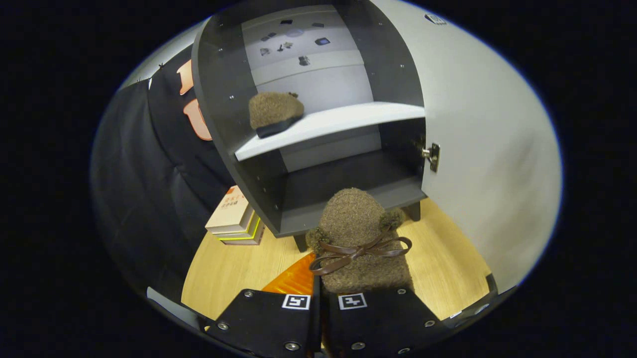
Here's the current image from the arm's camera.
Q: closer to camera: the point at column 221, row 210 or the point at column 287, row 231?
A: Comparing the point at column 221, row 210 with the point at column 287, row 231, the nearer to the camera is the point at column 287, row 231.
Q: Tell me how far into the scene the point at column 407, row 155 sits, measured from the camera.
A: In this image, the depth of the point at column 407, row 155 is roughly 0.368 m.
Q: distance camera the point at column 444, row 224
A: The z-distance from the camera to the point at column 444, row 224 is 0.329 m.
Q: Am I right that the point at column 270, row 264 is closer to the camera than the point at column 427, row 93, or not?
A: no
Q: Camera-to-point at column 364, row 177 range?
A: The point at column 364, row 177 has a depth from the camera of 0.411 m.
